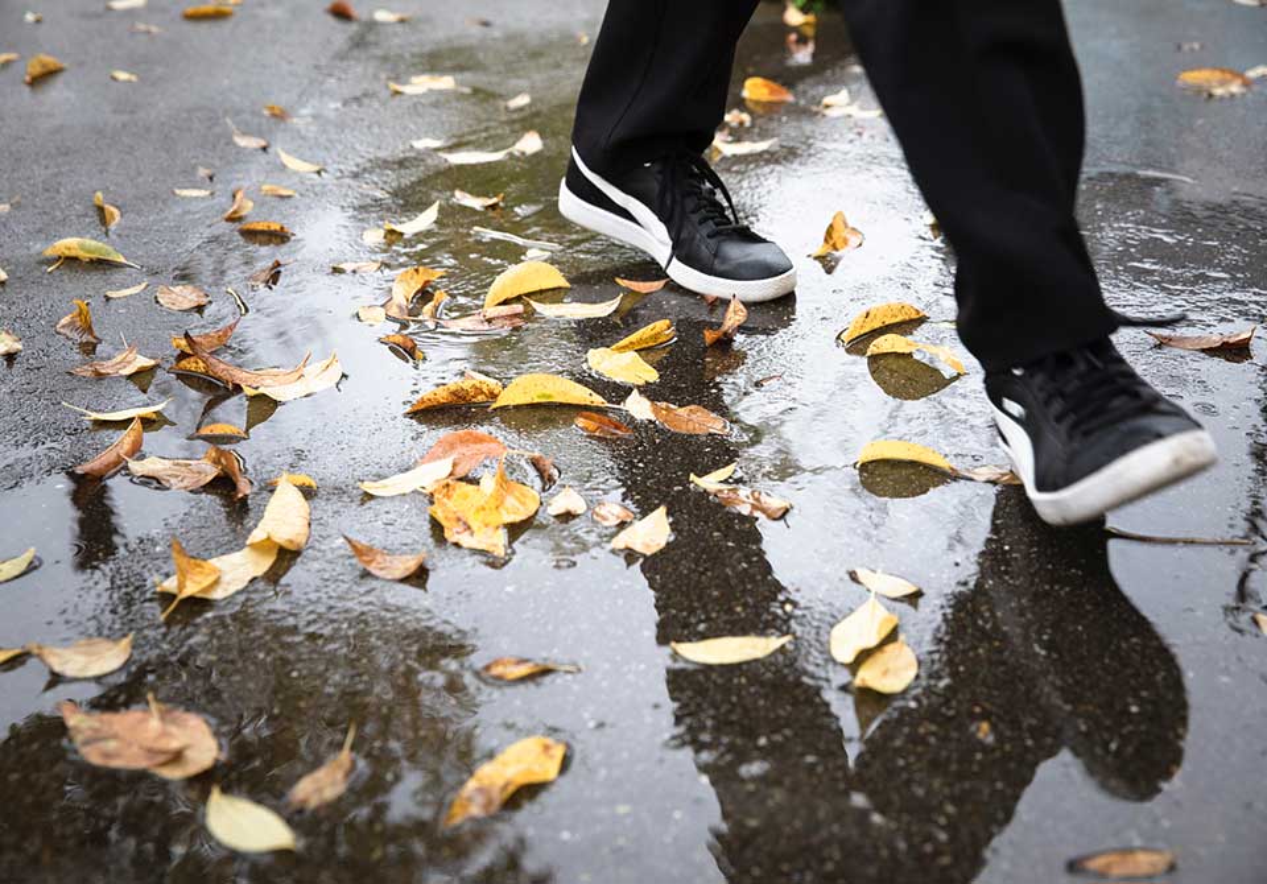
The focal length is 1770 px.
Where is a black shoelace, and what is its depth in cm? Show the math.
Position in the image: (696, 197)
Edge pixels: (661, 157), (727, 234)
Apparent size = √((727 - 661)² + (234 - 157)²) = 101 px
True size ≈ 12.8 cm
Depth = focal length × true size / apparent size = 1770 × 12.8 / 101 = 224.3 cm
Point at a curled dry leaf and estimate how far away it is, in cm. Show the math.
Position in the image: (507, 777)
Edge pixels: (445, 818), (564, 743)
Apparent size = √((564 - 445)² + (818 - 743)²) = 141 px
True size ≈ 11.4 cm
Depth = focal length × true size / apparent size = 1770 × 11.4 / 141 = 143.1 cm
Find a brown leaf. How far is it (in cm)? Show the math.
Position in the image: (384, 561)
Edge pixels: (343, 538), (416, 570)
Apparent size = √((416 - 343)² + (570 - 538)²) = 80 px
True size ≈ 7.5 cm
Depth = focal length × true size / apparent size = 1770 × 7.5 / 80 = 165.9 cm
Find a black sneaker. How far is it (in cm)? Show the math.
Position in the image: (1092, 433)
Edge pixels: (991, 401), (1213, 462)
Apparent size = √((1213 - 991)² + (462 - 401)²) = 230 px
True size ≈ 20.9 cm
Depth = focal length × true size / apparent size = 1770 × 20.9 / 230 = 160.8 cm
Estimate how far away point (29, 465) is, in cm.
186.6
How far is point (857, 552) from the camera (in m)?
1.677
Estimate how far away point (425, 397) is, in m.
1.937
